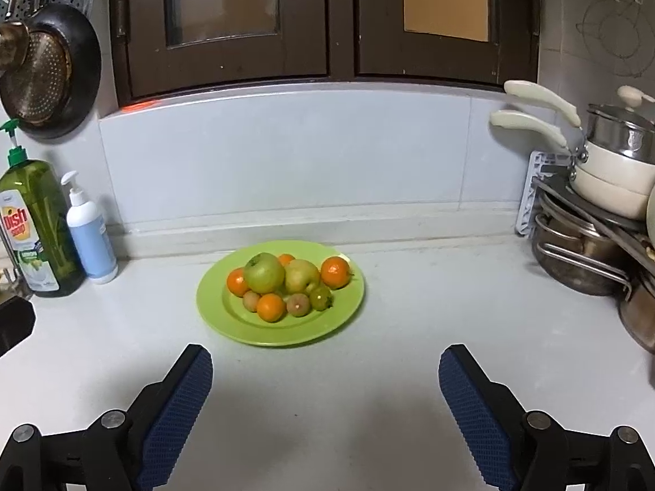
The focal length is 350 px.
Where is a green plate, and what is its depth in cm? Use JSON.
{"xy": [224, 312], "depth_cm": 42.3}
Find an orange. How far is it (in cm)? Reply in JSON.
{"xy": [271, 307], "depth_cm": 40.5}
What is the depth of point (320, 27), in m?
0.472
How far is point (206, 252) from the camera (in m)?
0.567
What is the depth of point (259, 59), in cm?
49.1
